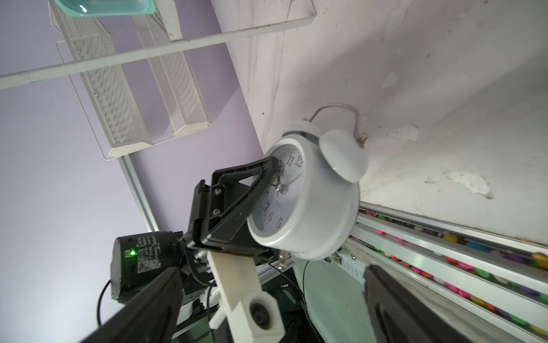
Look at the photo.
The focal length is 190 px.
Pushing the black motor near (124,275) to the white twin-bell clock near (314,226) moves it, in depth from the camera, closer
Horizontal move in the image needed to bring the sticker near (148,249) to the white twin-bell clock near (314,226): right.
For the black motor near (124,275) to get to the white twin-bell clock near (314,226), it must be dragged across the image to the right.
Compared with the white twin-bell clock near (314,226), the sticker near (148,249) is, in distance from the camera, farther.
